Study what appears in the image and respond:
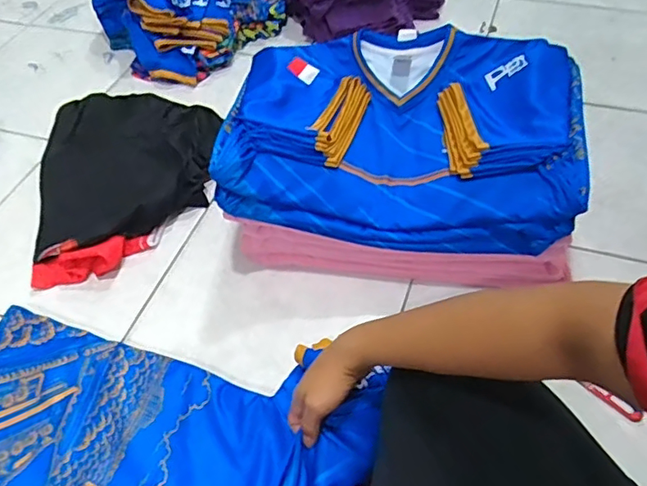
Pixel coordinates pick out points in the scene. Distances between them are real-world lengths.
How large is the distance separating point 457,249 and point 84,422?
598mm

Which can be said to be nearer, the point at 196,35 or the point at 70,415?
the point at 70,415

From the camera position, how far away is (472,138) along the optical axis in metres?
0.81

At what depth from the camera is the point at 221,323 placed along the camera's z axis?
86.8cm

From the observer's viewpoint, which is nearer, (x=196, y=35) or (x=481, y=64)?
(x=481, y=64)

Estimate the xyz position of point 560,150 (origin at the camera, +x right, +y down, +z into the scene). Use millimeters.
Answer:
(324, -126, 743)

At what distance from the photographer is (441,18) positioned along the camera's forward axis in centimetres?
148.1

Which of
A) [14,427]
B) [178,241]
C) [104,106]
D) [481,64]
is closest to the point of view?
[14,427]

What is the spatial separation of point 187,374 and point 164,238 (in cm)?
29.9

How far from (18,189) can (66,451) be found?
60.6 cm

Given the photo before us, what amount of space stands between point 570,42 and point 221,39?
37.47 inches

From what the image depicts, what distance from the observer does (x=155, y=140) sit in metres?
1.12

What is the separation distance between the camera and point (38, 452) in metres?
0.74

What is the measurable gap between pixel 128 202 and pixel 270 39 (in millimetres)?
648

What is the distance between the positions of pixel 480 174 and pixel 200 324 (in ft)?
1.60

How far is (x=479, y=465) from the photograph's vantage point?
1.799ft

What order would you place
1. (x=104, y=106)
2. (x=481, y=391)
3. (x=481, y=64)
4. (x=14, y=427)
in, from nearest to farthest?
(x=481, y=391)
(x=14, y=427)
(x=481, y=64)
(x=104, y=106)

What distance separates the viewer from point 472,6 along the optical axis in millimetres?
1438

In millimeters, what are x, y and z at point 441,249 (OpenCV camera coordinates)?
(183, 10, 844)

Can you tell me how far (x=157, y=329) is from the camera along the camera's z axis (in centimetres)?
85.8

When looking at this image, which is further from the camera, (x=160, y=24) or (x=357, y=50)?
(x=160, y=24)

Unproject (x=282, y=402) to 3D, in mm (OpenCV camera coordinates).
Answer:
(-55, 216, 731)

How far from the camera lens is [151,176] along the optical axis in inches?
42.01
